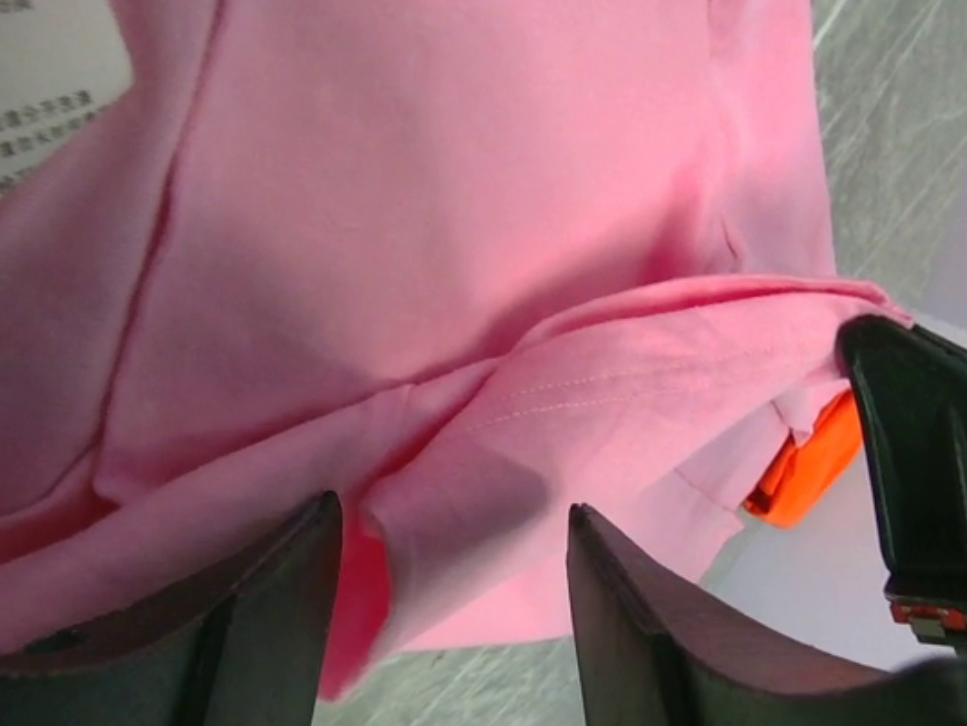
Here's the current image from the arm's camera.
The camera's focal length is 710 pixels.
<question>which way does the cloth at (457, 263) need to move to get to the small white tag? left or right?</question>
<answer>left</answer>
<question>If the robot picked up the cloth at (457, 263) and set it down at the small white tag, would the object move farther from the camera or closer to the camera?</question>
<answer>closer</answer>
